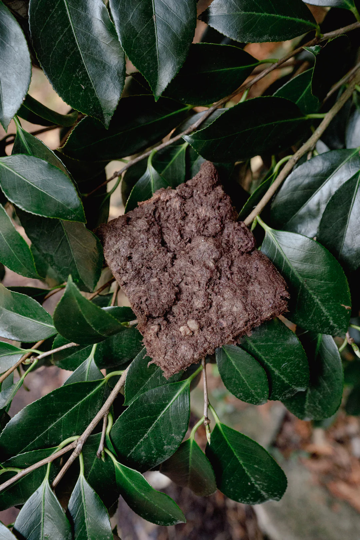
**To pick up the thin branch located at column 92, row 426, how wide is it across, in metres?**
0.004 m.

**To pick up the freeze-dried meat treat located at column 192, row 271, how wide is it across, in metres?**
0.093 m.

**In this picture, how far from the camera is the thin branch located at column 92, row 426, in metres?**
0.259 m.

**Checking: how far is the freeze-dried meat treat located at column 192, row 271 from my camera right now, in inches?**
9.8 in.

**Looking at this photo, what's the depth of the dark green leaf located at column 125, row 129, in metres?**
0.274 m.

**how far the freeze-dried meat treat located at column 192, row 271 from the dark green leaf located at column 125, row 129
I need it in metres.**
0.100 m.

